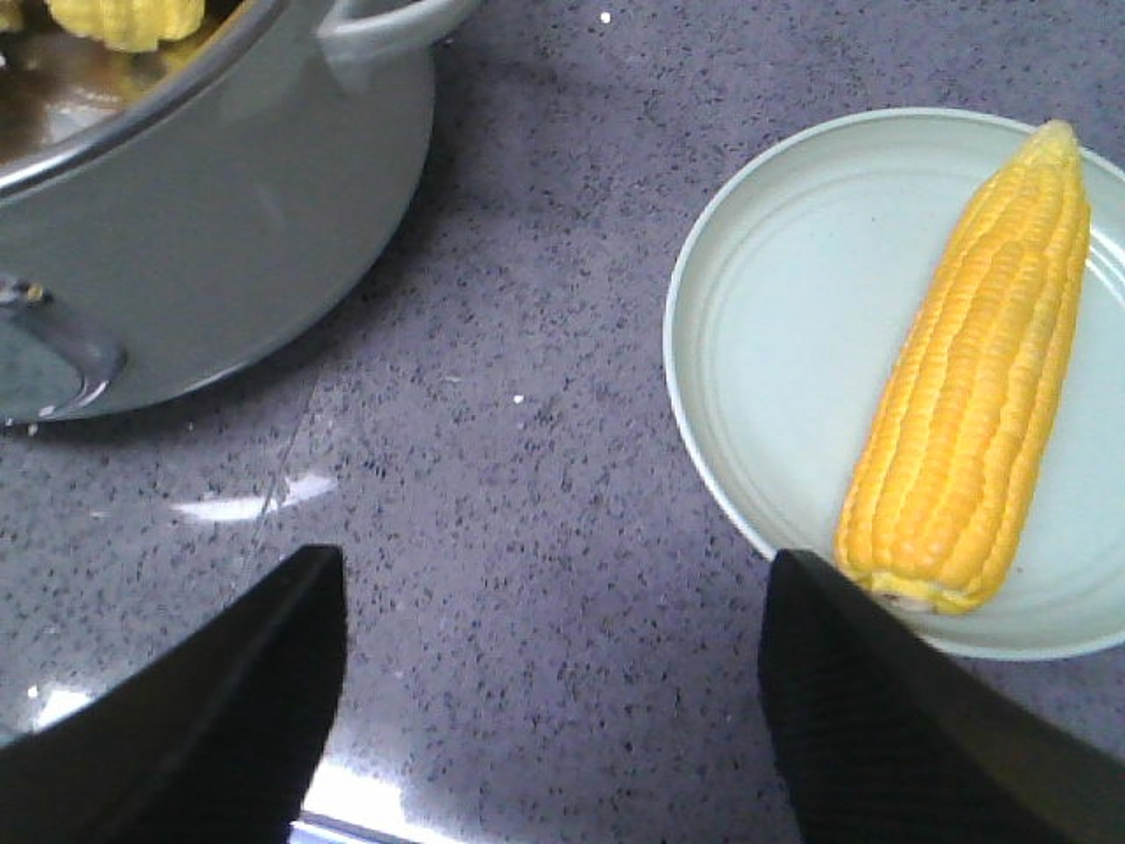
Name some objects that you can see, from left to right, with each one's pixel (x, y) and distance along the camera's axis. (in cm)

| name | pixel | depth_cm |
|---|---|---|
| gray pot | [164, 248] | 22.3 |
| light green plate | [793, 299] | 31.9 |
| yellow corn cob | [934, 512] | 24.7 |

